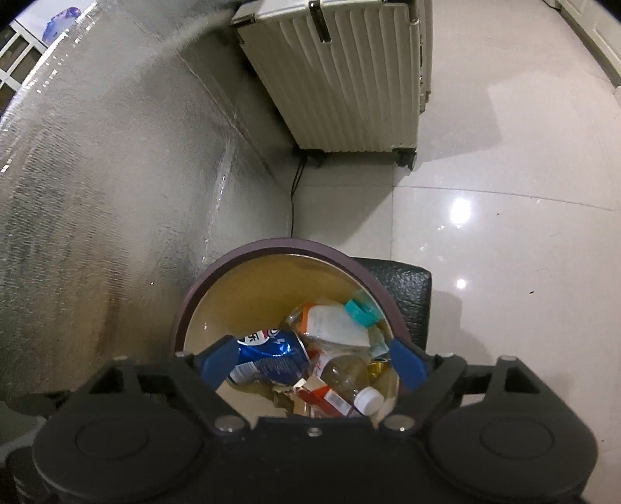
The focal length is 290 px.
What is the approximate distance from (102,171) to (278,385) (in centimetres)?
34.3

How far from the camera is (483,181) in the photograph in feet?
2.292

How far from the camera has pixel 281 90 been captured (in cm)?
54.2

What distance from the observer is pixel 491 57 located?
76.7 cm

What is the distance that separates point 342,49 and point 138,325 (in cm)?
55.5

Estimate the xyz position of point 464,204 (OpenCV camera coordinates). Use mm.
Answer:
(402, -180, 703)

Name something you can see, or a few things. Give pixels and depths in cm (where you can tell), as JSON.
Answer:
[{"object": "textured wall", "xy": [97, 194], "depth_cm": 23.6}, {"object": "dark padded block", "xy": [411, 295], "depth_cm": 48.3}, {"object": "bin", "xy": [217, 271], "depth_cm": 27.9}, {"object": "black cable", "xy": [292, 195]}, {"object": "can", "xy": [268, 357], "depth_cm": 31.9}]

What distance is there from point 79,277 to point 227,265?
165 mm

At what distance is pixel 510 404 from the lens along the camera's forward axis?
5.4 centimetres

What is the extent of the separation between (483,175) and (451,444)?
0.853m

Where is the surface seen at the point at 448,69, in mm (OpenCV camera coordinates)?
(486, -744, 802)

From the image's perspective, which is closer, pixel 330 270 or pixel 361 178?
pixel 330 270

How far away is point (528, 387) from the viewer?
0.218 feet

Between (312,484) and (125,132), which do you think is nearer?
(312,484)

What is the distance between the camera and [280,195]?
0.719 meters

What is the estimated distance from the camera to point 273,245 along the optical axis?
26.2 centimetres

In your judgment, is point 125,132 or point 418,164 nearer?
point 125,132

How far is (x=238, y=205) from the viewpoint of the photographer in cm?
52.5
